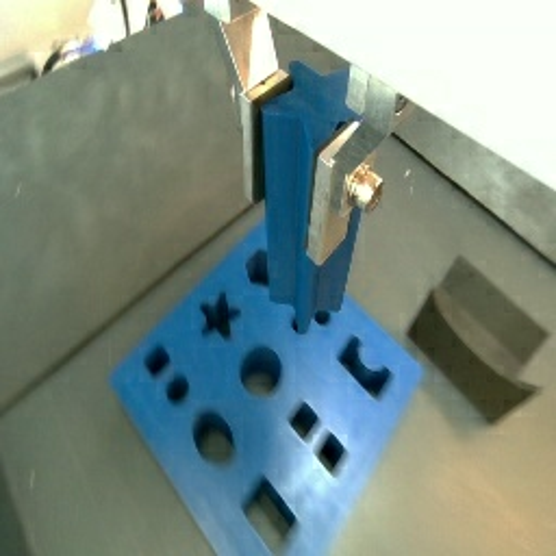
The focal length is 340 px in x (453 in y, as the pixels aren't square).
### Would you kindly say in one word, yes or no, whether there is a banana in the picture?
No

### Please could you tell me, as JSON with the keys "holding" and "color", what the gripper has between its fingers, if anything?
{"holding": "star-shaped prism", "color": "blue"}

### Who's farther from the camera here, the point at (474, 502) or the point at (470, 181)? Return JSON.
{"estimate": "point at (470, 181)"}

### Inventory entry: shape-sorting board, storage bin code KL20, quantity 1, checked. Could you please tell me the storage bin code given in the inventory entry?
Bin code KL20

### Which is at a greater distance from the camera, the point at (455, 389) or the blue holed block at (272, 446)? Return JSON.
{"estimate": "point at (455, 389)"}

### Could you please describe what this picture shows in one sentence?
A metal gripper holds a blue star-shaped prism above a blue board with variously shaped holes, with a grey-brown block that has a curved cutout lying on the grey surface nearby.

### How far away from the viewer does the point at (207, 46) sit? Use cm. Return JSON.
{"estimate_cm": 45.7}

